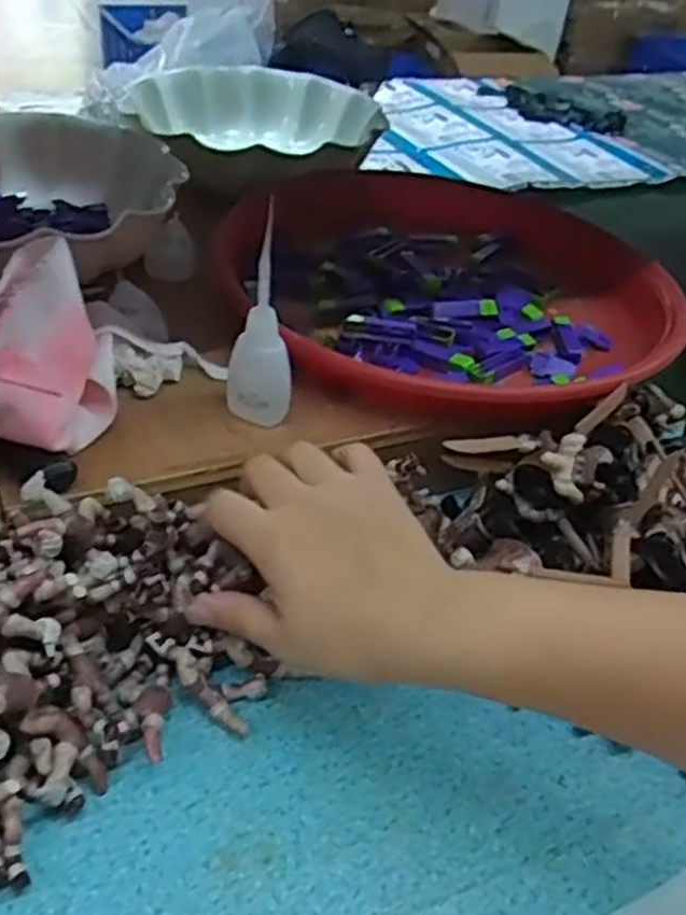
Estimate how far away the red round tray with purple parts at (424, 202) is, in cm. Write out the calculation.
Edges: (211, 242), (685, 343)
True span ≈ 34.3 cm
Apparent span = sqrt((685 - 211)^2 + (343 - 242)^2) = 485 px
Focal length ≈ 820 px
Depth = focal length * true span / apparent span = 820 * 34.3 / 485 = 58.0 cm
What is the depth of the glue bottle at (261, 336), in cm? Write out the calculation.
Edges: (271, 195), (269, 428)
True span ≈ 12.1 cm
Apparent span = sqrt((271 - 269)^2 + (428 - 195)^2) = 233 px
Depth = focal length * true span / apparent span = 820 * 12.1 / 233 = 42.6 cm
